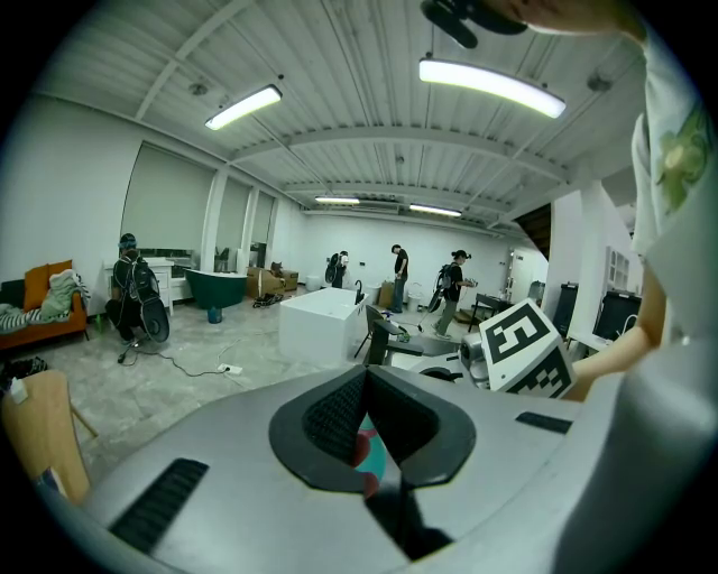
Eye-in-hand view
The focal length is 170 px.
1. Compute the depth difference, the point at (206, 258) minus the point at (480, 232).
-4.2 ft.
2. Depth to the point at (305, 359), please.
5.1 ft.
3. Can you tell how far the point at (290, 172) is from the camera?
9.7 ft.
